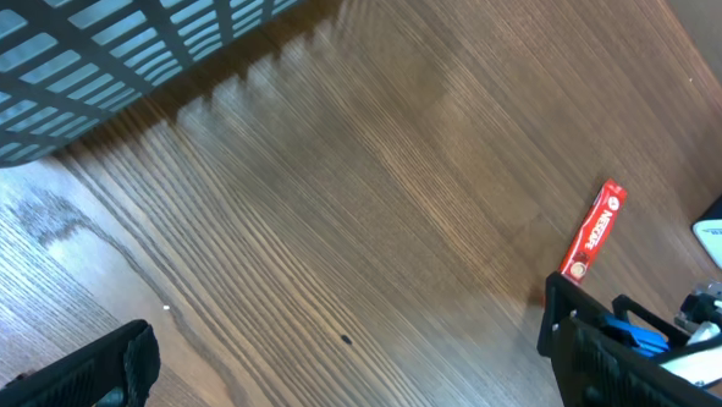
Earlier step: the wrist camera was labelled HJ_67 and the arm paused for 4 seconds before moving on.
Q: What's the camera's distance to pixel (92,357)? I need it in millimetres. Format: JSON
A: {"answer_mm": 73}
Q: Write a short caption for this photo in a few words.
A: Robot gripper above a wooden table
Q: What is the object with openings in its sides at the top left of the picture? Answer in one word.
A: Basket
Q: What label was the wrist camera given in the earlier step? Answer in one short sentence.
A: The wrist camera was labelled HJ_67.
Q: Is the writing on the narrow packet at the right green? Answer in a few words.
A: No, the writing is white.
